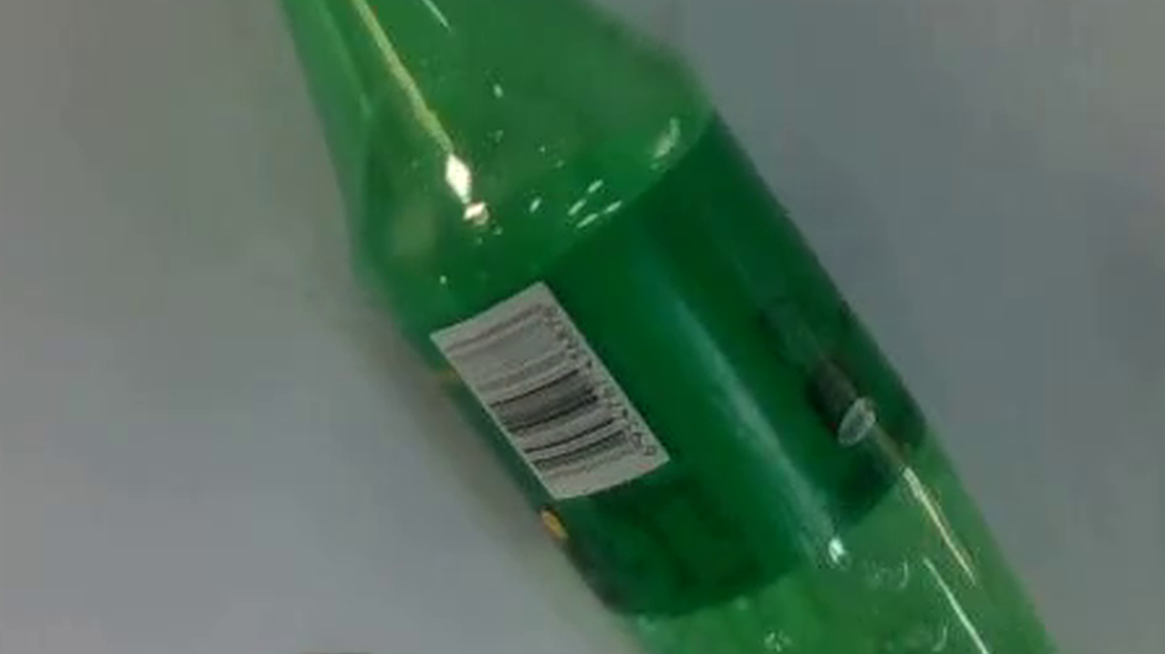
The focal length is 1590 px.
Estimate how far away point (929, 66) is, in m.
0.316
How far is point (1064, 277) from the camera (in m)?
0.328
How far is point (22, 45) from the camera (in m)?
0.258
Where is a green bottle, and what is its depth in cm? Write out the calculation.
Pixel: (572, 238)
Opposite edges: (499, 450), (803, 243)
Size in pixels = sqrt((803 - 499)**2 + (450 - 243)**2) = 368 px
Physical size ~ 5.8 cm
Distance = focal length * physical size / size in pixels = 1590 * 5.8 / 368 = 25.1 cm
